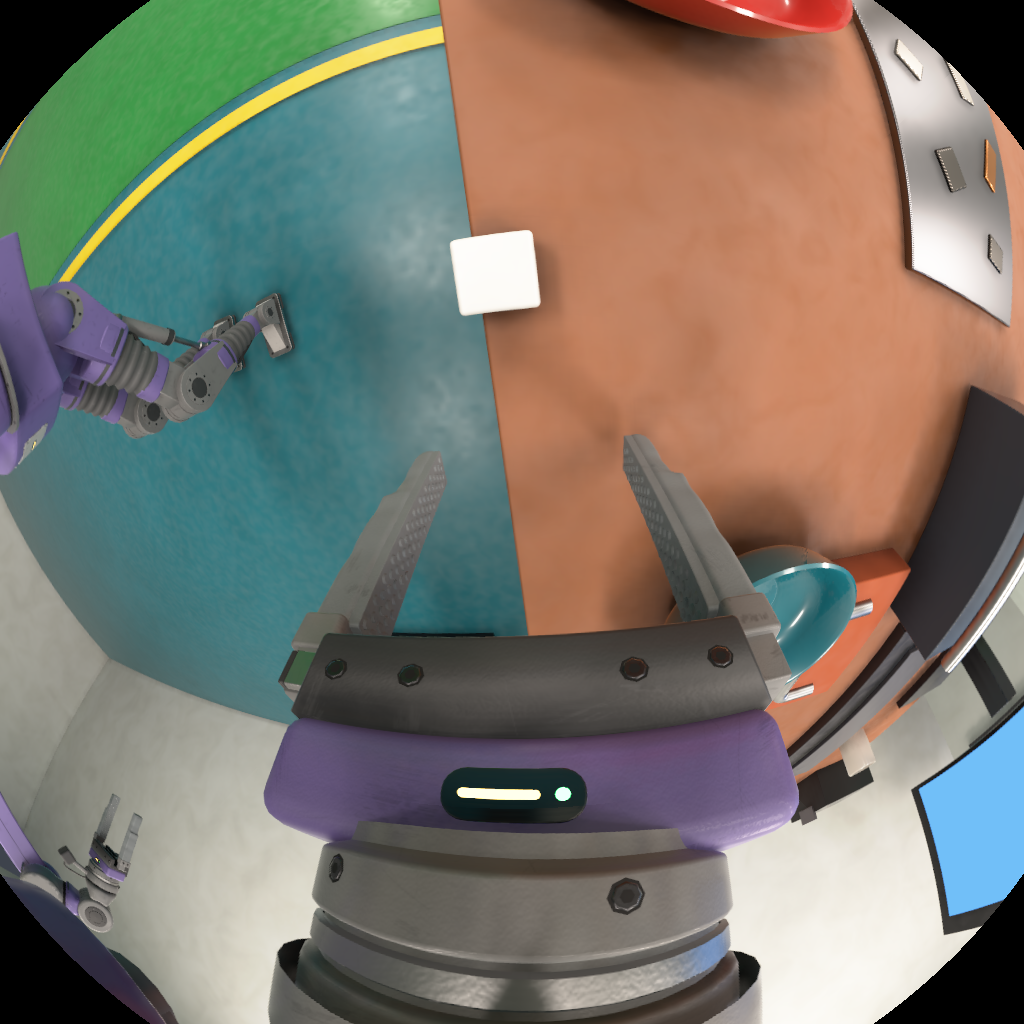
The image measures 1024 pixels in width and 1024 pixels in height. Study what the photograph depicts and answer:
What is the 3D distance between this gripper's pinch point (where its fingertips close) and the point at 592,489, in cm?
4.3

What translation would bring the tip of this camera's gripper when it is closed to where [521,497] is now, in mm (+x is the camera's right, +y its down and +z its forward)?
(-4, 16, 30)

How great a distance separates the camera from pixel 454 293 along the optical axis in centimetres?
79.8

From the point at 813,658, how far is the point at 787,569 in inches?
5.09

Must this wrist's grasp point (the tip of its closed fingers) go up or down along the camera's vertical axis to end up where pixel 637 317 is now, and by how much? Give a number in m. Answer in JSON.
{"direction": "up", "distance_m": 0.061}

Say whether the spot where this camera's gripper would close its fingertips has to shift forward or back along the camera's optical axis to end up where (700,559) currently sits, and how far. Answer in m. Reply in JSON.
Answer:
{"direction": "back", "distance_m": 0.079}

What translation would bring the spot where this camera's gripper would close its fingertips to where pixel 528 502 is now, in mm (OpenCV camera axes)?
(-1, 19, 32)

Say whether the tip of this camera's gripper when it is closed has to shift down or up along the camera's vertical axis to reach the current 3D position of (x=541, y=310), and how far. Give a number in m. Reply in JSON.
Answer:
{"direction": "up", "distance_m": 0.062}

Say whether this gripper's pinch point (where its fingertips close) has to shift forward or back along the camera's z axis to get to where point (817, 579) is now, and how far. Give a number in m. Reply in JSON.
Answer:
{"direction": "forward", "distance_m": 0.030}

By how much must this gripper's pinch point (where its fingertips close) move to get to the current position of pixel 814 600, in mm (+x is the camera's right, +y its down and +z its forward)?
(209, 88, 40)

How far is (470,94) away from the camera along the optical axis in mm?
87

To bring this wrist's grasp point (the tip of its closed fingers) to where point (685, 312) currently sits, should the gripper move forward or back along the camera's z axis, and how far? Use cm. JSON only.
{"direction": "back", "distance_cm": 2.7}

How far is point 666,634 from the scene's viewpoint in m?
0.059

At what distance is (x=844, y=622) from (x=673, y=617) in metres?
0.136

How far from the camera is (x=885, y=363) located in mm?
132

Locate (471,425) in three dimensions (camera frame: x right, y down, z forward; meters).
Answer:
(-0.109, -0.232, 0.991)

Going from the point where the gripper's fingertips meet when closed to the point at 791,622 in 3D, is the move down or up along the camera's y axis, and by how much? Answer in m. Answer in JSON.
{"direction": "down", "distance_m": 0.108}

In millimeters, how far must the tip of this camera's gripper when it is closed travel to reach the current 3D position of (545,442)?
17

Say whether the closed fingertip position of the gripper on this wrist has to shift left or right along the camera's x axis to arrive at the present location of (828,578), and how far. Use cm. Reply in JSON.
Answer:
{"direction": "right", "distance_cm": 19.9}

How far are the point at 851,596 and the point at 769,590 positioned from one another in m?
0.063
